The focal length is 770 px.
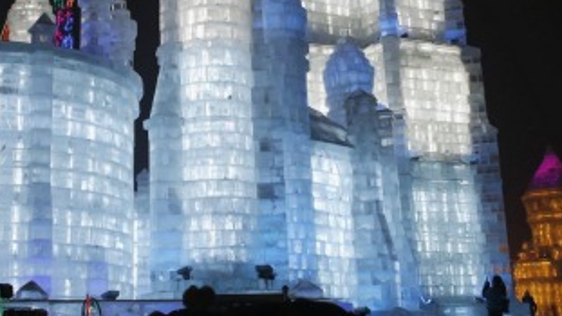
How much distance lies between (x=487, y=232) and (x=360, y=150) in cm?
1414

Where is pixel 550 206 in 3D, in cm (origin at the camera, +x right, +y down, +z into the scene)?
(2441, 442, 7253)

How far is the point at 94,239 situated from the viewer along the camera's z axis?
2652 centimetres

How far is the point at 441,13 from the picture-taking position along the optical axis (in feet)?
167

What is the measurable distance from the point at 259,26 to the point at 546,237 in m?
49.0

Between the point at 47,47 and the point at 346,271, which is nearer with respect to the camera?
the point at 47,47

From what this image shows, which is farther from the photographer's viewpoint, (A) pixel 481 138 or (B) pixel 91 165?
(A) pixel 481 138

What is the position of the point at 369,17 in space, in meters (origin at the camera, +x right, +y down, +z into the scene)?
(5.73, -9.20, 50.80)

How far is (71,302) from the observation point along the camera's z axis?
13.3 meters

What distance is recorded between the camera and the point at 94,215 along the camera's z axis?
2666cm

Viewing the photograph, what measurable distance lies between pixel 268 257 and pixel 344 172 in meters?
11.0

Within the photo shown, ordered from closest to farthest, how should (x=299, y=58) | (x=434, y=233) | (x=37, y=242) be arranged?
(x=37, y=242), (x=299, y=58), (x=434, y=233)

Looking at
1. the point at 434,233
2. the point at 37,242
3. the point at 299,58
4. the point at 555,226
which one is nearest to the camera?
the point at 37,242

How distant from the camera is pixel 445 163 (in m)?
47.3

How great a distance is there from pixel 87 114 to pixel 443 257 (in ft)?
84.7

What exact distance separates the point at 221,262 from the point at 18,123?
27.4 ft

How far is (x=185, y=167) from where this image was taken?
27.4 meters

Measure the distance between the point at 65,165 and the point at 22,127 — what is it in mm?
1943

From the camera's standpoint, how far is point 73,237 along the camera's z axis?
25845mm

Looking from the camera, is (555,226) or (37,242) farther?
(555,226)

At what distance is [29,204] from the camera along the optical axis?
81.2 feet

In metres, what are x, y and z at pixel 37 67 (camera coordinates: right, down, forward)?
(-8.34, -3.09, 25.82)

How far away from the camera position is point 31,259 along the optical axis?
2426 cm
